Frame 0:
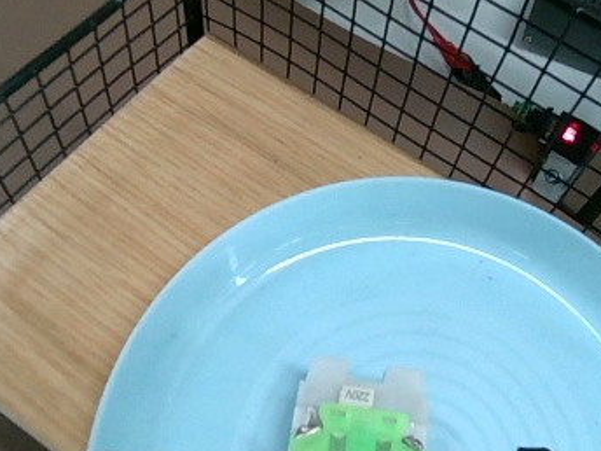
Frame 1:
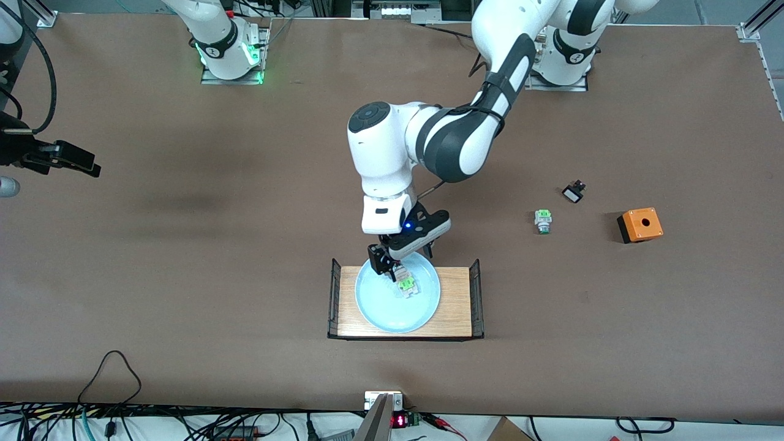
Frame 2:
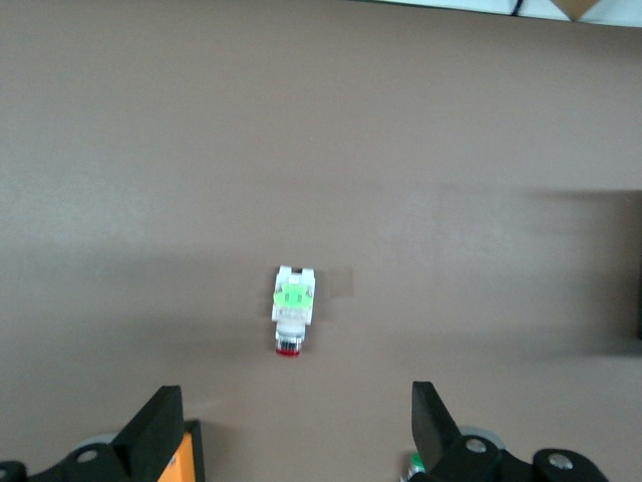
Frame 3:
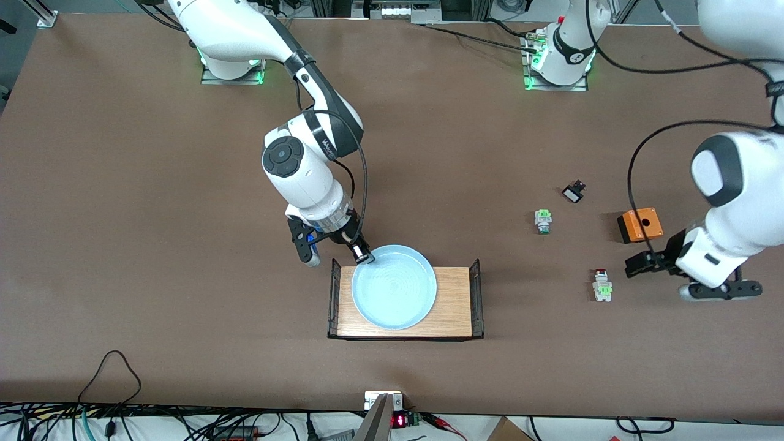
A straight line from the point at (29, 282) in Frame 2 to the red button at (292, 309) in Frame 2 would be 258 millimeters long.
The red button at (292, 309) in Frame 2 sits 361 millimeters from the camera.
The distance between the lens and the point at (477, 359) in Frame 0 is 218 millimeters.
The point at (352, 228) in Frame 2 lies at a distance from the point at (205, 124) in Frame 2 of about 177 millimeters.
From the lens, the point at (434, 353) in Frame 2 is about 392 millimeters away.
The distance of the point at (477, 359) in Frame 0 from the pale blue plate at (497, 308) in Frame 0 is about 19 millimeters.
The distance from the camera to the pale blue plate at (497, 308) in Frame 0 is 225 millimeters.
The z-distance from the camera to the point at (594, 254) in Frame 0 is 218 millimeters.
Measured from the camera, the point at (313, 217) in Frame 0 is 223 millimeters away.
